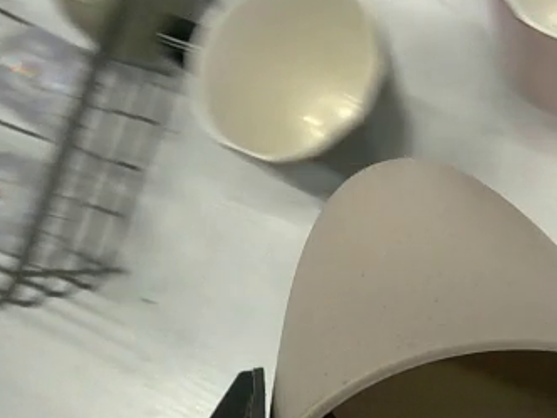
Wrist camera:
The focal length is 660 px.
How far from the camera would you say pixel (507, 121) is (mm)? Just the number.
349
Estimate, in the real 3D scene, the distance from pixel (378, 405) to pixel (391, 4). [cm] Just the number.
28
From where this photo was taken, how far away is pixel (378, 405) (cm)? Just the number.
16
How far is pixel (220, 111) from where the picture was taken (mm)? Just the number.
286
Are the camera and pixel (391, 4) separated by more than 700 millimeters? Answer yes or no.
No
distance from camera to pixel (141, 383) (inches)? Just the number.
15
